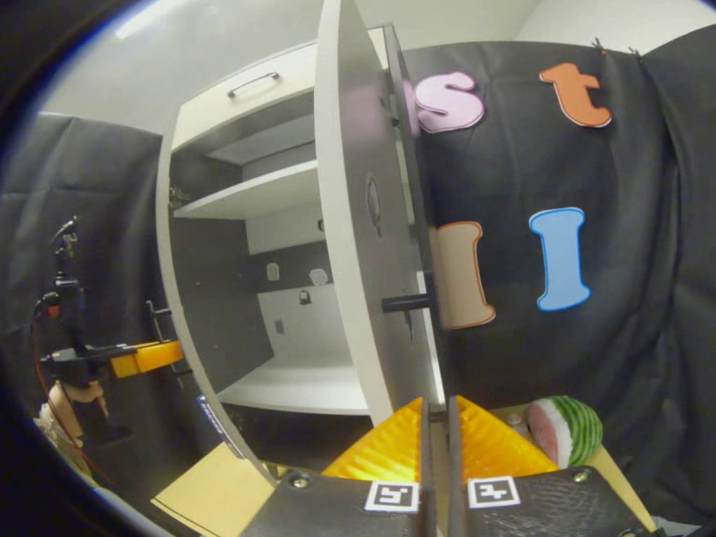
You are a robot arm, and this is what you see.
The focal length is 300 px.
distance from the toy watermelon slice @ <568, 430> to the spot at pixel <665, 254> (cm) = 60.6
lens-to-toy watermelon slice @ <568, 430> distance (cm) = 44.3
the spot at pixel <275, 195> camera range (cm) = 61.5
